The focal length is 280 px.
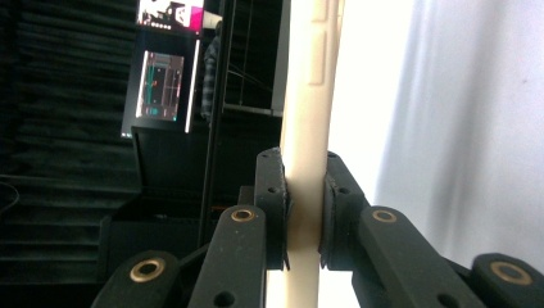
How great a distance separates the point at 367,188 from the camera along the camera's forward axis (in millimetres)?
225

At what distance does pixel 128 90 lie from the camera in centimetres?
153.5

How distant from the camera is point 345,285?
23.8cm

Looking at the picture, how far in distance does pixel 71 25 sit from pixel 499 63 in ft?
7.466

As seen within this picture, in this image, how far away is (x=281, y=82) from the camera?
66.09 inches

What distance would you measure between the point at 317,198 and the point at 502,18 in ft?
0.444

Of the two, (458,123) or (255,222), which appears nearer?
(255,222)

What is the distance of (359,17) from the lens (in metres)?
0.262

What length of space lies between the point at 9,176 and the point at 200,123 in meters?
1.298

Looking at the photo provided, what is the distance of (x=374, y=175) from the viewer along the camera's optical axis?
0.218 metres

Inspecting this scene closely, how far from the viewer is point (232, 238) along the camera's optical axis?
2.52 inches

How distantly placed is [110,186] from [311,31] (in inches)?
82.10

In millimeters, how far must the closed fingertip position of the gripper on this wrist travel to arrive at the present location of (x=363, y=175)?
136

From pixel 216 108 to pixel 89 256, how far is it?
1.486 meters

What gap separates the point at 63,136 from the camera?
178.3 cm

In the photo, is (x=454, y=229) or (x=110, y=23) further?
(x=110, y=23)

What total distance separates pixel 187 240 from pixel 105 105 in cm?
111.2

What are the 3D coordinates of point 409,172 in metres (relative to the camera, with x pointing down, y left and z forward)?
(0.012, -0.091, 0.183)

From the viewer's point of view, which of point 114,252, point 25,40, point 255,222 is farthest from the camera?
point 25,40

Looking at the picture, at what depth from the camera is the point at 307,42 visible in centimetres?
8.0

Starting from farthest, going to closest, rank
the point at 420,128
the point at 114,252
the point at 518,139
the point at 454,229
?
the point at 114,252, the point at 420,128, the point at 454,229, the point at 518,139

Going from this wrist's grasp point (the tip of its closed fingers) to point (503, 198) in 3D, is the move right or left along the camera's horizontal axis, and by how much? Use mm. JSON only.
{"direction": "right", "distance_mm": 96}

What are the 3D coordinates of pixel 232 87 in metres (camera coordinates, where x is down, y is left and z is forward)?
(-0.433, 0.257, 1.821)

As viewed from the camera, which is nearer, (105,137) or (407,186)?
(407,186)

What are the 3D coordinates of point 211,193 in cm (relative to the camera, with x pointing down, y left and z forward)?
(16.3, 25.6, 116.8)

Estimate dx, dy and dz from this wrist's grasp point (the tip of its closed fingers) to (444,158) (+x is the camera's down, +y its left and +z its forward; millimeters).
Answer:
(-5, -89, 45)

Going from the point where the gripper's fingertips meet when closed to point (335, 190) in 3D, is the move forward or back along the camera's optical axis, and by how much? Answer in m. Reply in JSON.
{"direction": "back", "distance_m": 0.035}
